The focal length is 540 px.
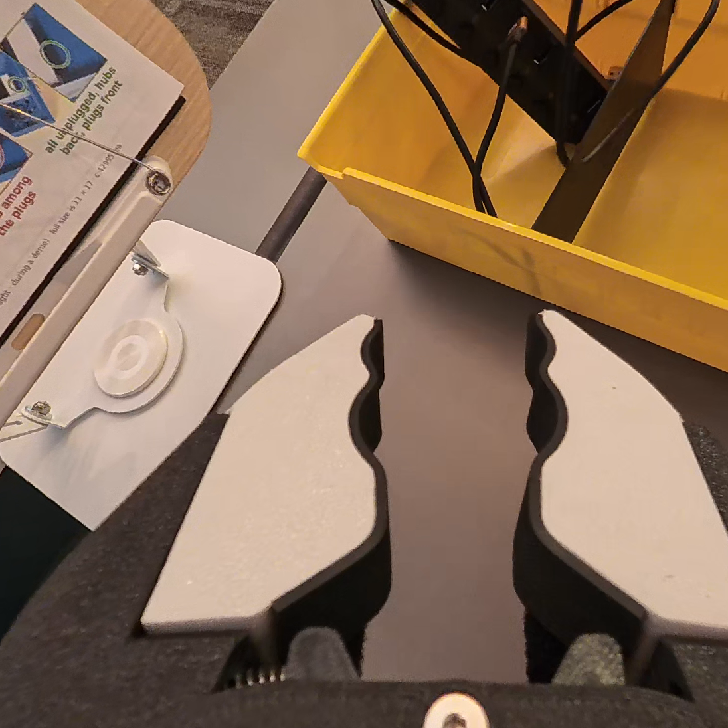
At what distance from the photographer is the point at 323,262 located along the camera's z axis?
1.375ft

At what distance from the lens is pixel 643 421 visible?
0.278 feet

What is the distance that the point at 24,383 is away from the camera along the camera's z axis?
29.0 cm

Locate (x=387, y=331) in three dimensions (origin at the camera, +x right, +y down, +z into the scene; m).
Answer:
(0.023, -0.023, 0.376)

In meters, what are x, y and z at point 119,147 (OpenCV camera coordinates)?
(-0.114, -0.108, 0.292)

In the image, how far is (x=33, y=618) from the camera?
0.070m

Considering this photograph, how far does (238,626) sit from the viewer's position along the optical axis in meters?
0.066

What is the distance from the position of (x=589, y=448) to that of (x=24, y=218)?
286mm

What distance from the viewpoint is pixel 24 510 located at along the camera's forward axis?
0.451 meters

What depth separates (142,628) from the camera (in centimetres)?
6.7

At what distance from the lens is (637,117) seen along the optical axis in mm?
338

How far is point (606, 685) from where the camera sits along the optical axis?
0.052 m

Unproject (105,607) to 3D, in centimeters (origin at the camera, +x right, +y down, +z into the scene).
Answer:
(-2.8, 2.8, 7.0)

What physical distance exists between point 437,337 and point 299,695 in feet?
1.033
